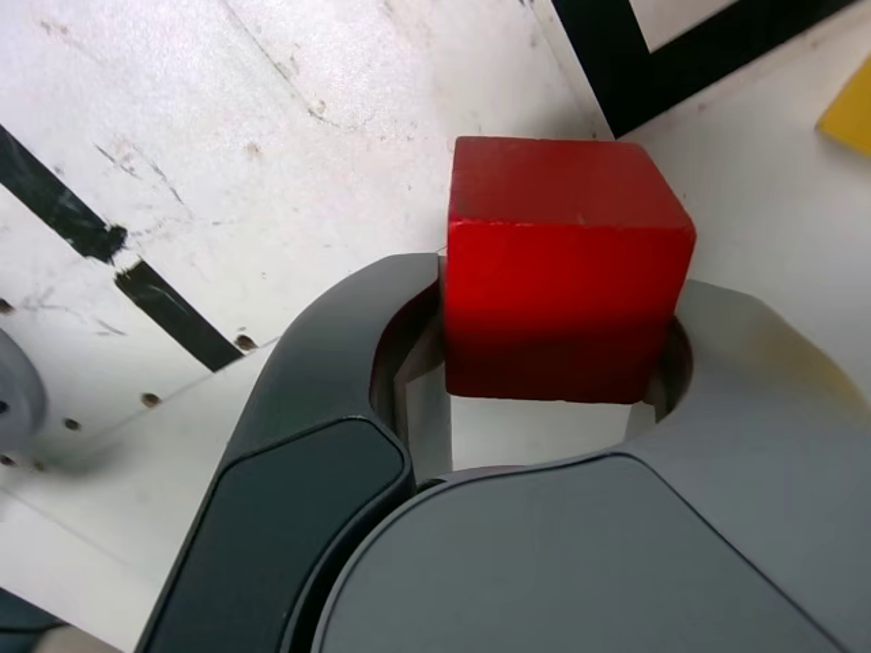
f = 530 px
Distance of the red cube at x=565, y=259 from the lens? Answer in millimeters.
Approximately 86 mm.
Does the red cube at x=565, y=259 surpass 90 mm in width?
No
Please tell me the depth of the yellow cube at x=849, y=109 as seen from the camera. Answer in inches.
Approximately 6.0 in.
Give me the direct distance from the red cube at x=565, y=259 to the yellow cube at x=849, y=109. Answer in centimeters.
That's roughly 13.0 cm.
